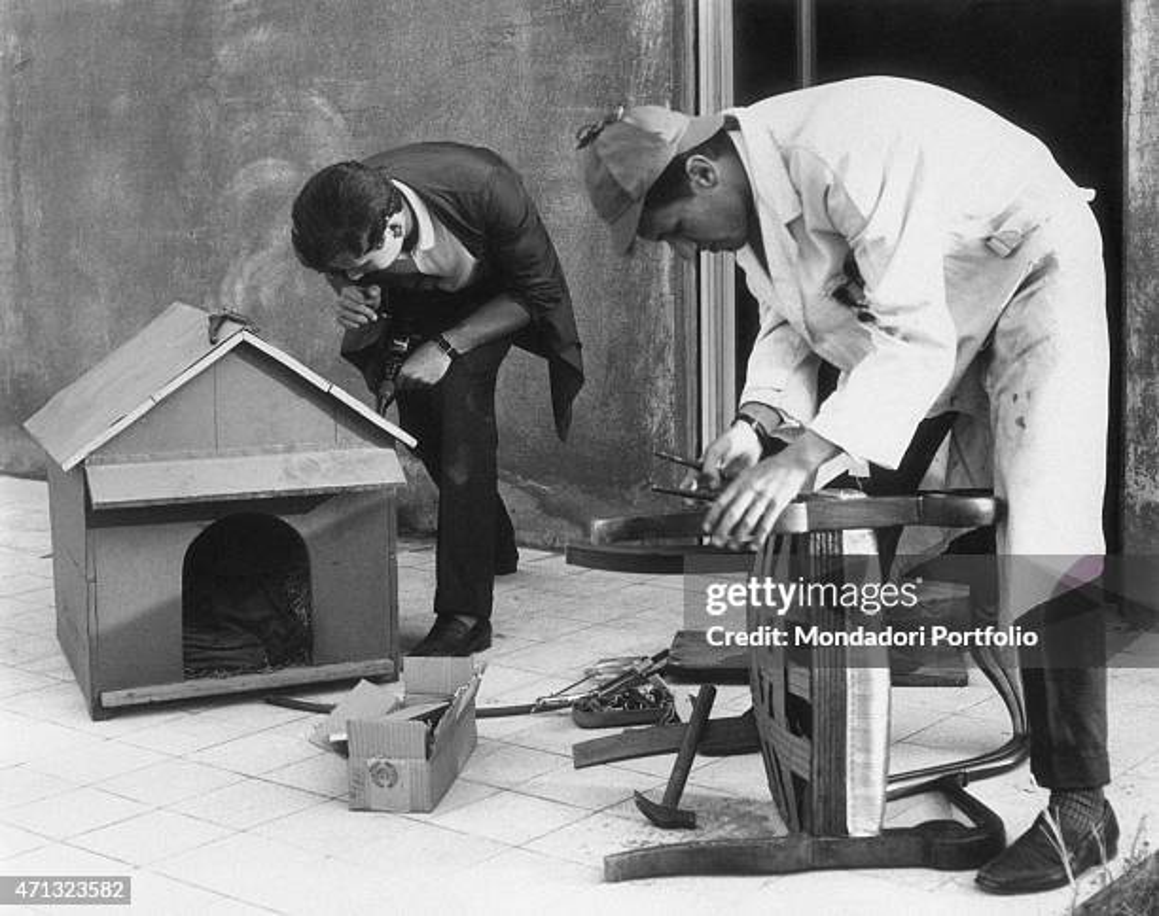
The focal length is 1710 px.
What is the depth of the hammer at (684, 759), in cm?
360.5
